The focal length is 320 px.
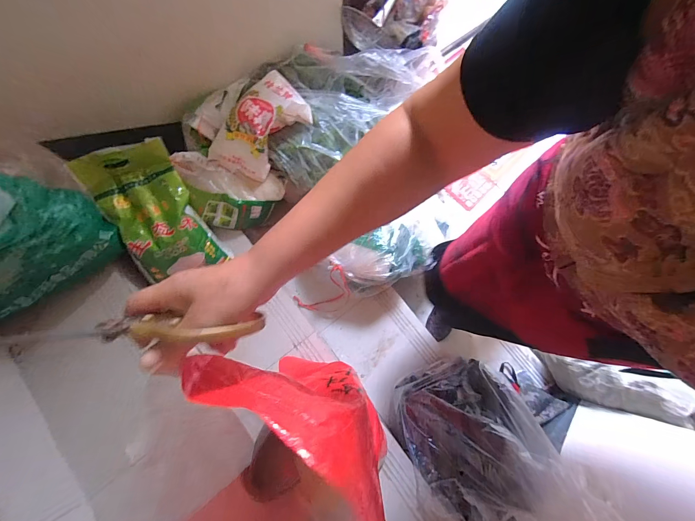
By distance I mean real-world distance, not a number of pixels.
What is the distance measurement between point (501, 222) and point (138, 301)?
0.551 metres

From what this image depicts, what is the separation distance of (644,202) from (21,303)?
0.972 metres

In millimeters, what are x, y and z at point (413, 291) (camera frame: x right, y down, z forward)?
(258, 122, 1240)

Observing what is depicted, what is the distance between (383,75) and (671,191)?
905mm

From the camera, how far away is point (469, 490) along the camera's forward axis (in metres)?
0.734

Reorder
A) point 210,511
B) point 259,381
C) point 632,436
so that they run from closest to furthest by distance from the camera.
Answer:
point 259,381 < point 210,511 < point 632,436

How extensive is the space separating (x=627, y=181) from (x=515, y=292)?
1.480 ft

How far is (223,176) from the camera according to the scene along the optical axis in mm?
920

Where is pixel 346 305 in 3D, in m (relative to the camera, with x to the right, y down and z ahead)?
(-0.005, 0.152, 1.060)

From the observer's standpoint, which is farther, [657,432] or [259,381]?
[657,432]

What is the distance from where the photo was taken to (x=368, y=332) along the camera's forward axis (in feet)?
3.534

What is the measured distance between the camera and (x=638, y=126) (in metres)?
0.161

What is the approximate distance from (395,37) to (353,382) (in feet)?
3.549

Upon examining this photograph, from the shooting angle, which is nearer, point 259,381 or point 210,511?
point 259,381

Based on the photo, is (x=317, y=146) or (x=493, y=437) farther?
(x=317, y=146)

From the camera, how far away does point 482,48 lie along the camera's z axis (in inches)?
8.92

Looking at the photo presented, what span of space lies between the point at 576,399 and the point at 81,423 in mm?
1368

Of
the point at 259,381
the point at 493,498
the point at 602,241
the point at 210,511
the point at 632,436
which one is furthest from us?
the point at 632,436

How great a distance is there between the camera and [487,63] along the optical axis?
0.232 m

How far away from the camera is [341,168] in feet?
1.001

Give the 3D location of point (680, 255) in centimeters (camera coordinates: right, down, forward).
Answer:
(19.0, -0.3, 18.0)

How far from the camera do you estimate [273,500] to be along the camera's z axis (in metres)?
0.534

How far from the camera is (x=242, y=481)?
532 mm
